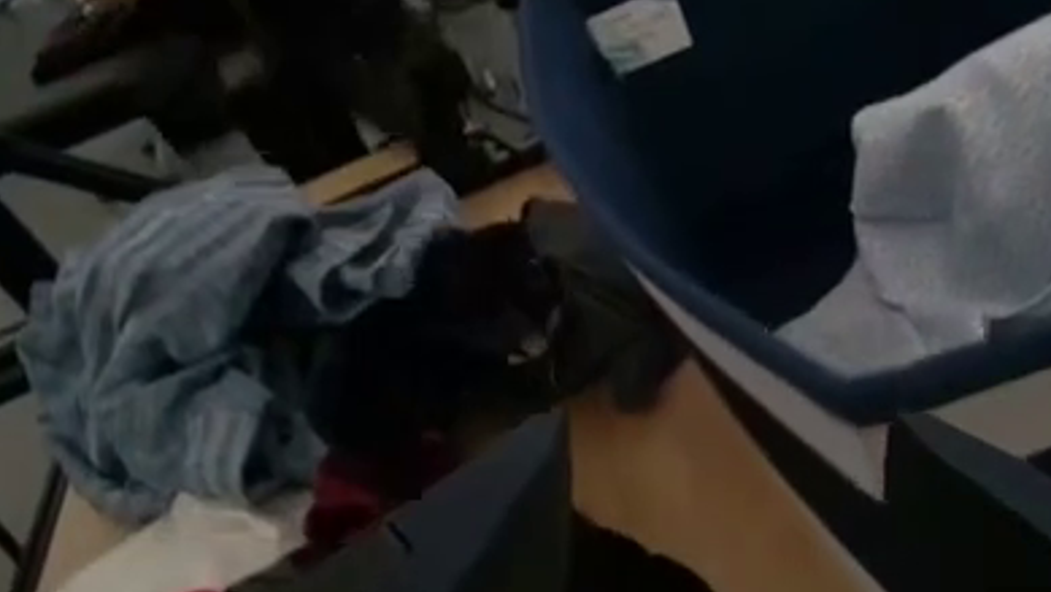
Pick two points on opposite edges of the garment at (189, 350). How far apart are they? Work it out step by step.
Physical span: about 24.5 cm
Endpoints: (36, 393), (403, 292)
Span in the image = sqrt((403 - 36)^2 + (393 - 292)^2) = 381 px
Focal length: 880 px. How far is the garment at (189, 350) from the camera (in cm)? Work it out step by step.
Depth = focal length * physical span / span in the image = 880 * 24.5 / 381 = 56.6 cm
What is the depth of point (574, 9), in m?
0.463
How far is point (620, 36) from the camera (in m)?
0.483
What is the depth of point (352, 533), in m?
0.437
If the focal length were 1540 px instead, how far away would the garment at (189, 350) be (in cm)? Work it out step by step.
Depth = focal length * physical span / span in the image = 1540 * 24.5 / 381 = 99.0 cm
